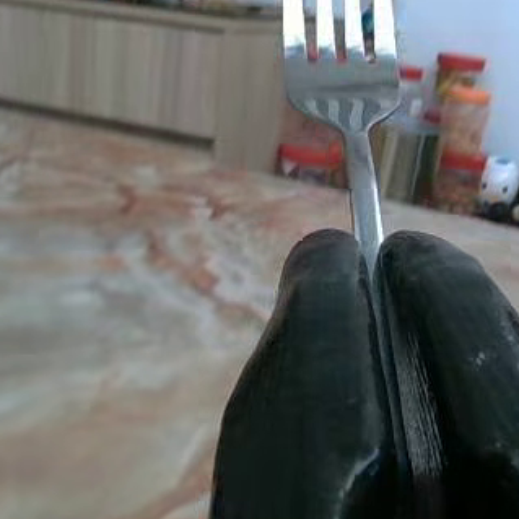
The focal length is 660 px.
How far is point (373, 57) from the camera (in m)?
0.134
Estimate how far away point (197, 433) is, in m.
0.316
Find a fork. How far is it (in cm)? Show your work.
Pixel: (347, 91)
Edges: (288, 95), (400, 88)
Span in pixels = √((400 - 288)² + (95 - 88)²) = 112 px
Actual span ≈ 2.2 cm
Distance from the camera = focal length × actual span / span in pixels = 660 × 2.2 / 112 = 13.0 cm
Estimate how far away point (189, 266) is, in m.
0.509
